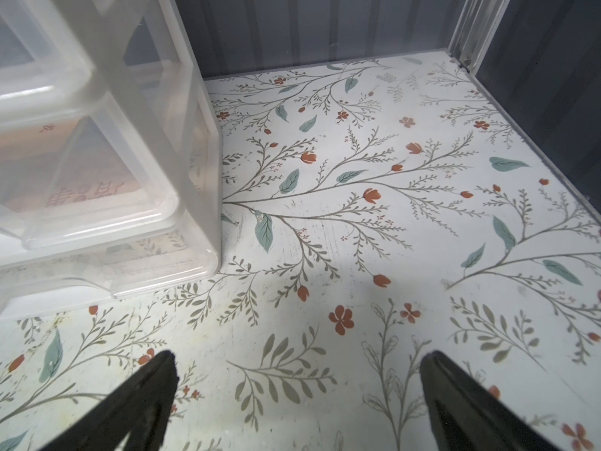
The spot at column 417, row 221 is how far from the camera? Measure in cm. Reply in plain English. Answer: Seen from the camera, the spot at column 417, row 221 lies at a depth of 20 centimeters.
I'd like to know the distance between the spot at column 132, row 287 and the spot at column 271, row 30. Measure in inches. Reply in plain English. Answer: The distance from the spot at column 132, row 287 to the spot at column 271, row 30 is 14 inches.
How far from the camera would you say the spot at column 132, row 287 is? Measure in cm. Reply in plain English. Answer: The estimated depth of the spot at column 132, row 287 from the camera is 19 centimeters.
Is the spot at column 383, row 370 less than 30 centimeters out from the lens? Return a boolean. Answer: true
